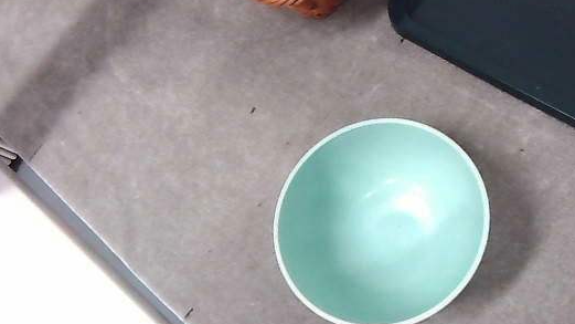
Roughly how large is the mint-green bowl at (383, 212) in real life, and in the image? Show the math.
Real span ≈ 12.2 cm
Edge pixels: (303, 302), (458, 147)
Span in pixels = √((458 - 303)² + (302 - 147)²) = 219 px
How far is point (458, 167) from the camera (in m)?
0.28
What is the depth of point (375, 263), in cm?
32.7
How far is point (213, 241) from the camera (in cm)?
36.8
